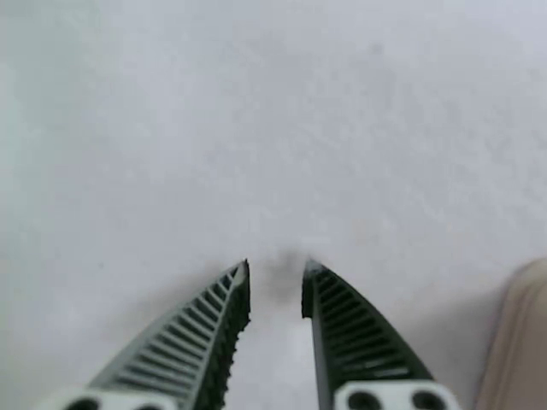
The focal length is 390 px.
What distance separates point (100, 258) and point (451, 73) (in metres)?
0.131

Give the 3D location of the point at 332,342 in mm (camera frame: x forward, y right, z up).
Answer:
(96, 17, -35)

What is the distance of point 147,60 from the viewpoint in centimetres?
12.7

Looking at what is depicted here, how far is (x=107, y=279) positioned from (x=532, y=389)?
0.470 feet

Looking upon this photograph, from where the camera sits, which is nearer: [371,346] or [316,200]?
[371,346]

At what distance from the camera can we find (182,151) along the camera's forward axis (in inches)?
5.11

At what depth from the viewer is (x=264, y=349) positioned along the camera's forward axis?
13.5 cm

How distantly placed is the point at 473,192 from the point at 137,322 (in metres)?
0.121

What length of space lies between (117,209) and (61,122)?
0.034 metres

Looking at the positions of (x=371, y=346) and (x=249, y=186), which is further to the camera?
(x=249, y=186)

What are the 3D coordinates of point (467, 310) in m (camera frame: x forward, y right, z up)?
(0.131, 0.068, -0.037)

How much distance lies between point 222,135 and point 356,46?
0.169 ft

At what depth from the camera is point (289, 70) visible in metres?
0.126

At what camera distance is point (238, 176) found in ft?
0.426

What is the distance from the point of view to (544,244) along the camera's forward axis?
0.127 meters

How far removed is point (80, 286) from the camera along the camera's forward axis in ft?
0.446

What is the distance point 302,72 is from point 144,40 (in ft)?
0.172

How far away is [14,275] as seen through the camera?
13.7 centimetres

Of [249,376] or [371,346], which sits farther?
[249,376]

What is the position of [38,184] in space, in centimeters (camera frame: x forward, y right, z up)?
(13.3, -7.7, 0.5)

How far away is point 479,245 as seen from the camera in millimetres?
128
